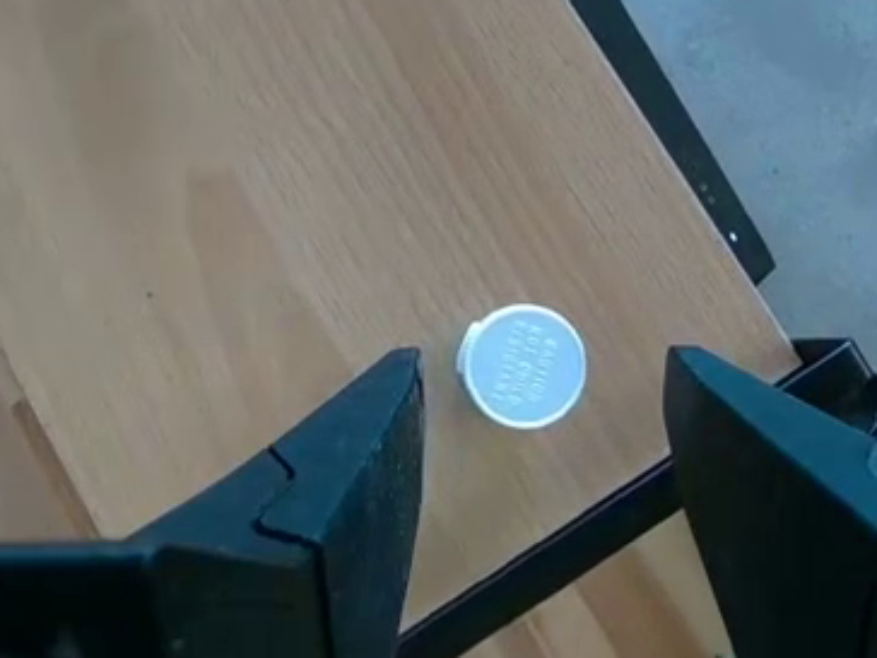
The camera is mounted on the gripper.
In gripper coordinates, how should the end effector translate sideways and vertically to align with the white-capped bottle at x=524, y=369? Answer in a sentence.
To line the gripper up with the white-capped bottle at x=524, y=369 in its own frame, it should move 0.002 m to the left and 0.027 m down.
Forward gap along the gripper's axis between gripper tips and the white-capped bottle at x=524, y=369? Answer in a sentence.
The approach-axis offset between the TCP and the white-capped bottle at x=524, y=369 is 0.050 m.
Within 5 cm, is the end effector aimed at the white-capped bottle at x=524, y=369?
yes
